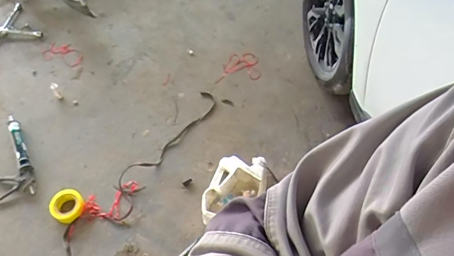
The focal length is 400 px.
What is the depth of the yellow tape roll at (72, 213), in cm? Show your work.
Opposite edges: (48, 206), (83, 206)
Physical size ≈ 13.5 cm
Size in the image = 83 - 48 = 35 px
Distance = focal length · physical size / size in the image = 400 · 13.5 / 35 = 154.3 cm
